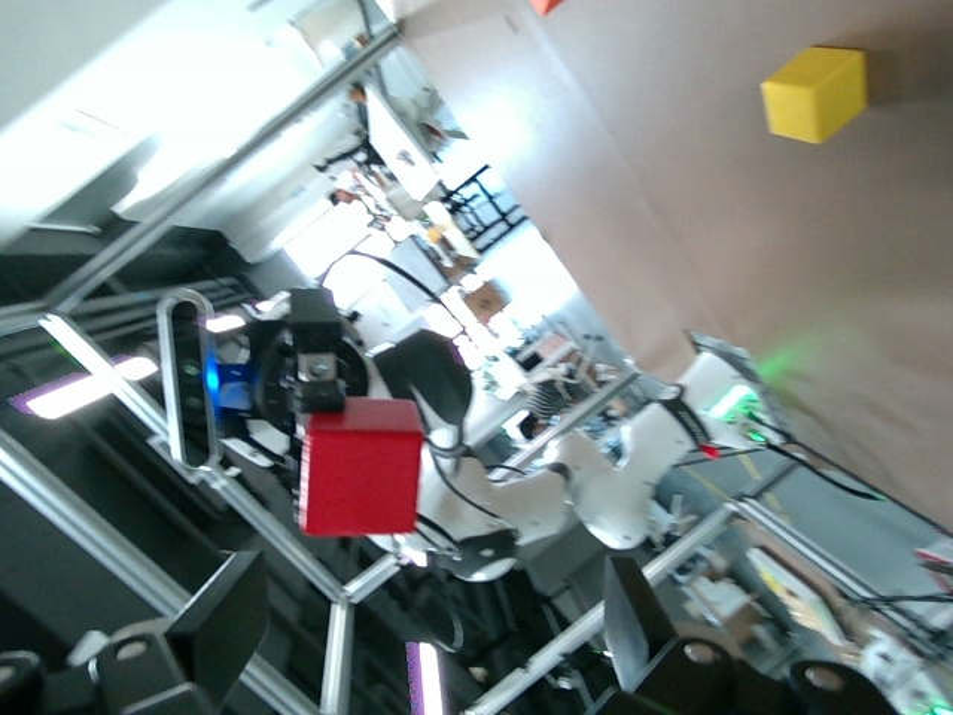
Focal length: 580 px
The breadth of the red block at (359, 450) is about 0.047 m.
In this image, the depth of the yellow cube at (815, 93) is roughly 0.428 m.
Between the red block at (359, 450) and the yellow cube at (815, 93), the distance is 0.429 m.
